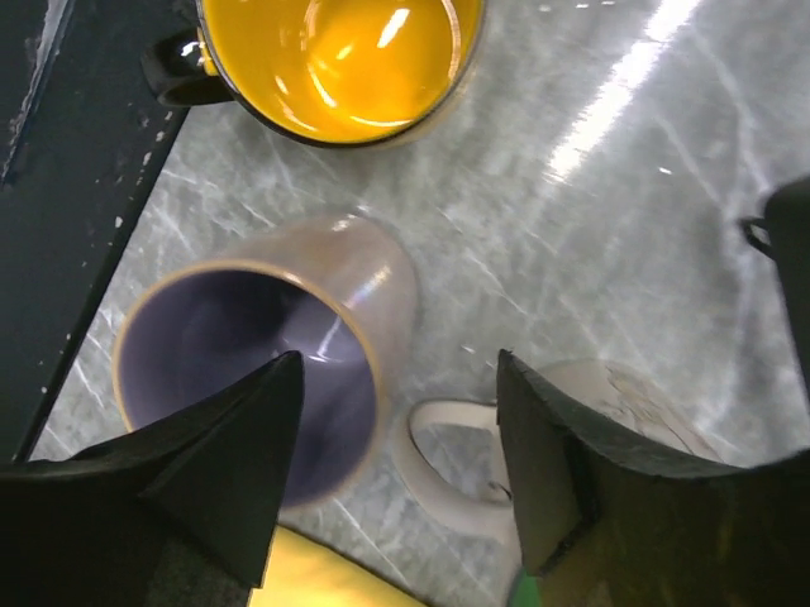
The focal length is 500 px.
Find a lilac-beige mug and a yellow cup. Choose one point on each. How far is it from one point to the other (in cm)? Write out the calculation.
Lilac-beige mug: at (322, 287), depth ≈ 13.9 cm
Yellow cup: at (333, 72), depth ≈ 21.9 cm
Difference across the image ≈ 9.8 cm
Depth difference = 21.9 - 13.9 = 8.0 cm
Distance = sqrt(difference across the image^2 + depth difference^2) = sqrt(9.8^2 + 8.0^2) = 12.7 cm
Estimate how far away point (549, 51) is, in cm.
21.8
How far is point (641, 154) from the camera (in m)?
0.226
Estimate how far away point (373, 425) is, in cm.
15.2
